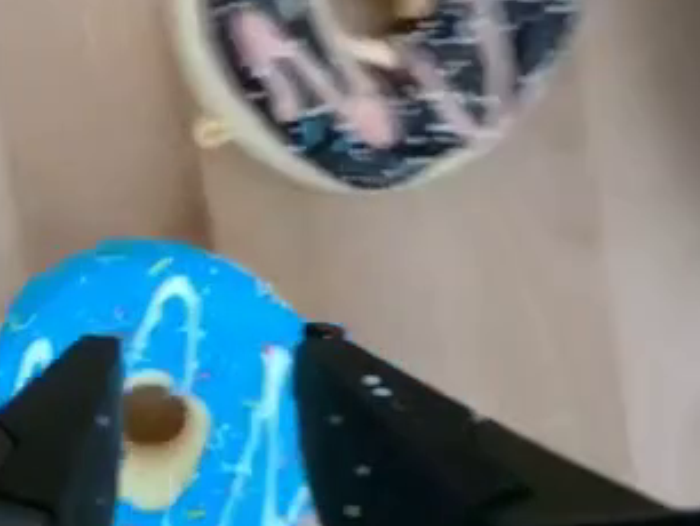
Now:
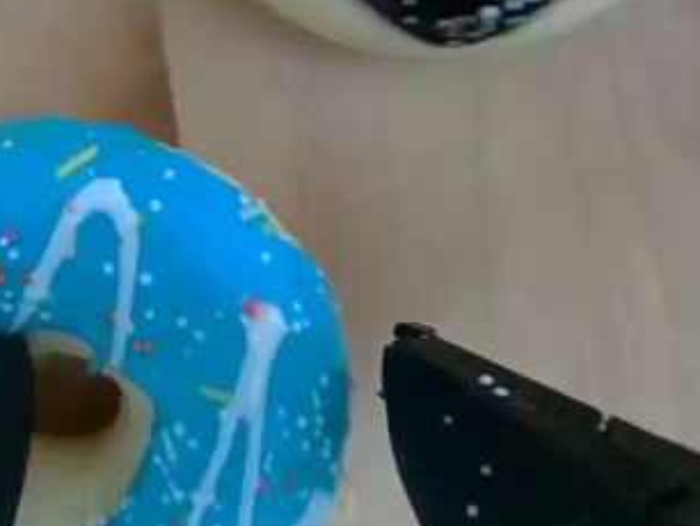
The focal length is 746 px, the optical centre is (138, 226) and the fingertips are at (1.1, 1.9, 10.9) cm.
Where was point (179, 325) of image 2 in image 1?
[223, 361]
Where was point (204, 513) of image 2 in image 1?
[243, 480]
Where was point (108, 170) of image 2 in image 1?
[179, 270]
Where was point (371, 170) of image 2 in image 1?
[341, 261]
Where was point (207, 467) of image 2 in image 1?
[244, 450]
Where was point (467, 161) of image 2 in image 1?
[402, 254]
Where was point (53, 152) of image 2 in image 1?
[145, 260]
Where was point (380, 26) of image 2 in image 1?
[328, 180]
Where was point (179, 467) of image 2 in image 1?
[226, 451]
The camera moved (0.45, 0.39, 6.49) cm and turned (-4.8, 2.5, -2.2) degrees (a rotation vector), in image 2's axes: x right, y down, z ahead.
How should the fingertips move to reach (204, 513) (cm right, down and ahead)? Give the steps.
In image 1: (243, 480)
Lens distortion: small
Without the rotation = (243, 480) rotated by (4.8, -2.5, 2.2) degrees = (199, 414)
Disparity in y = 414 − 513 = -99 px
Pixels from centre = 414 − 226 = 188 px
Depth = (focal length × move down − pixels from centre × move ahead) ÷ disparity = (746 × 0.39 − 188 × 6.49) ÷ (-99) = (290.94 − 1220.12) ÷ (-99) = -929.18 ÷ (-99) = 9.4 cm
Right of the camera = (x − centre x) × depth ÷ focal length = (204 − 138) × 9.4 ÷ 746 = 0.8 cm
Down from the camera = (y − centre y) × depth ÷ focal length = (513 − 226) × 9.4 ÷ 746 = 3.6 cm
Offset = (right, down, depth) − fingertips = (0.8, 3.6, 9.4) − (1.1, 1.9, 10.9) = (-0.3, 1.7, -1.5) cm
Is that point where the fingertips would close? maybe
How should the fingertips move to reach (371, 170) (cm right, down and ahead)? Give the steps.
In image 1: (341, 261)
Lens distortion: small
Without the rotation = (341, 261) rotated by (4.8, -2.5, 2.2) degrees = (306, 205)
Disparity in x = 306 − 371 = -65 px
Pixels from centre = 306 − 138 = 168 px
Depth = (focal length × move right − pixels from centre × move ahead) ÷ disparity = (746 × 0.45 − 168 × 6.49) ÷ (-65) = (335.7 − 1090.32) ÷ (-65) = -754.62 ÷ (-65) = 11.6 cm
Right of the camera = (x − centre x) × depth ÷ focal length = (371 − 138) × 11.6 ÷ 746 = 3.6 cm
Down from the camera = (y − centre y) × depth ÷ focal length = (170 − 226) × 11.6 ÷ 746 = -0.9 cm
Offset = (right, down, depth) − fingertips = (3.6, -0.9, 11.6) − (1.1, 1.9, 10.9) = (2.5, -2.8, 0.7) cm
Is that point where the fingertips would close? no
